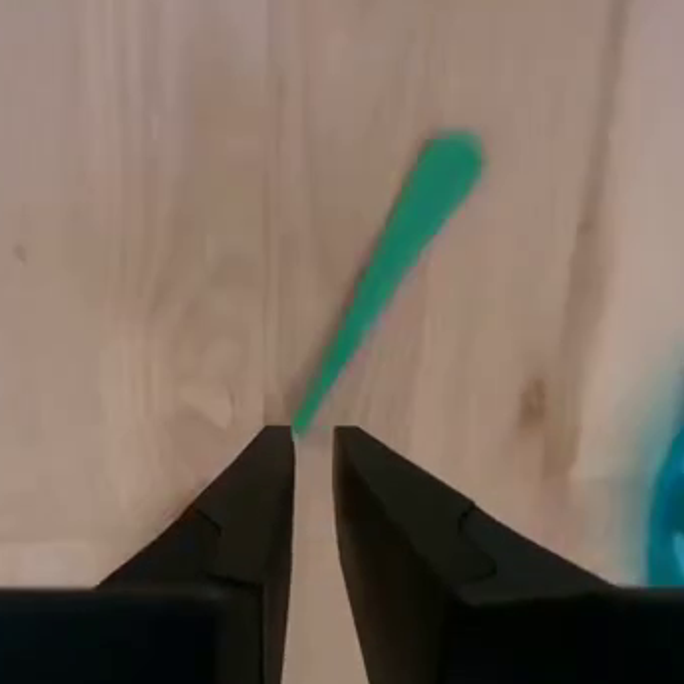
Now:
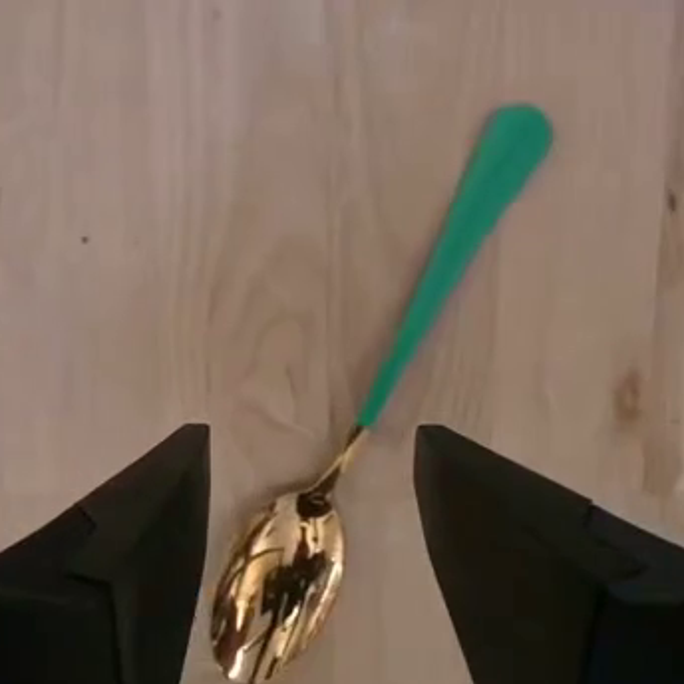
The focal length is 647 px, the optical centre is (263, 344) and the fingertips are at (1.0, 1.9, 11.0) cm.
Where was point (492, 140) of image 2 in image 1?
[426, 167]
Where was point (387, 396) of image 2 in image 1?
[321, 401]
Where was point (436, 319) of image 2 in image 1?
[368, 330]
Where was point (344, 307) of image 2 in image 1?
[281, 317]
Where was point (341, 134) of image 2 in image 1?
[281, 148]
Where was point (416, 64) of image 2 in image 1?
[359, 83]
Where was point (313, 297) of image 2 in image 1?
[251, 307]
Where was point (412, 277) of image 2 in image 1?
[347, 292]
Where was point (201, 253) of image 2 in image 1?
[140, 264]
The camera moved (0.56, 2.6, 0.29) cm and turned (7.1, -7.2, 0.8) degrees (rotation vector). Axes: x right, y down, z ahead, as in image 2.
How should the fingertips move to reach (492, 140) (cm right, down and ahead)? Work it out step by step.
Same point in image 1: (426, 167)
Lens distortion: small
Without the rotation = (426, 167) rotated by (-7.1, 7.2, -0.8) degrees = (508, 243)
Parallax in y = 243 − 140 = 103 px
Pixels from centre = 243 − 344 = -101 px
Depth = (focal length × move down − pixels from centre × move ahead) ÷ parallax = (647 × 2.6 − (-101) × 0.29) ÷ 103 = (1682.2 − (-29.29)) ÷ 103 = 1711.49 ÷ 103 = 16.6 cm
Right of the camera = (x − centre x) × depth ÷ focal length = (492 − 263) × 16.6 ÷ 647 = 5.9 cm
Down from the camera = (y − centre y) × depth ÷ focal length = (140 − 344) × 16.6 ÷ 647 = -5.2 cm
From the fingertips = (right, down, depth) − fingertips = (5.9, -5.2, 16.6) − (1.0, 1.9, 11.0) = (4.9, -7.1, 5.6) cm
Would the fingertips close on that exact spot? no
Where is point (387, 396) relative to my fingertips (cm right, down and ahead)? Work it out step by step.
Same point in image 1: (321, 401)
Lens distortion: small
Without the rotation = (321, 401) rotated by (-7.1, 7.2, -0.8) degrees = (408, 484)
Parallax in y = 484 − 396 = 88 px
Pixels from centre = 484 − 344 = 140 px
Depth = (focal length × move down − pixels from centre × move ahead) ÷ parallax = (647 × 2.6 − 140 × 0.29) ÷ 88 = (1682.2 − 40.6) ÷ 88 = 1641.6 ÷ 88 = 18.7 cm
Right of the camera = (x − centre x) × depth ÷ focal length = (387 − 263) × 18.7 ÷ 647 = 3.6 cm
Down from the camera = (y − centre y) × depth ÷ focal length = (396 − 344) × 18.7 ÷ 647 = 1.5 cm
From the fingertips = (right, down, depth) − fingertips = (3.6, 1.5, 18.7) − (1.0, 1.9, 11.0) = (2.6, -0.4, 7.7) cm
Would the fingertips close on that exact spot? no
